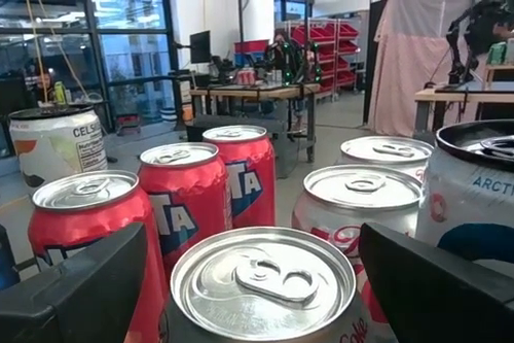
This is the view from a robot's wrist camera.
With the camera turning leftward, would whatever is at the centre of the current view leave the shot later or earlier than the tall silver can at (400, 153)?
later
The pale Diet Coke can at (354, 195) would end up on which side, left or right, if the picture were turned through 180°?
left
